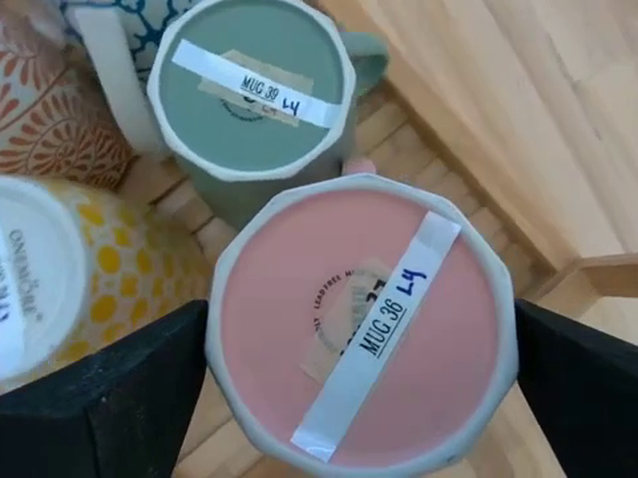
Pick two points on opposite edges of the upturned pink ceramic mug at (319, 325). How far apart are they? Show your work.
Real span ≈ 7.0 cm
Edge pixels: (208, 325), (513, 325)
Span in pixels = 513 − 208 = 305 px
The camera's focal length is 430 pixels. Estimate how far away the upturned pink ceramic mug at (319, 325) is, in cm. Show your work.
Distance from the camera = focal length × real span / span in pixels = 430 × 7.0 / 305 = 9.9 cm
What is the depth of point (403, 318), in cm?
10.2
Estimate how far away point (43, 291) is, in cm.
13.5
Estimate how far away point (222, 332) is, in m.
0.100
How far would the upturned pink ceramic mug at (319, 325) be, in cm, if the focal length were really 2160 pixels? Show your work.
Distance from the camera = focal length × real span / span in pixels = 2160 × 7.0 / 305 = 49.6 cm
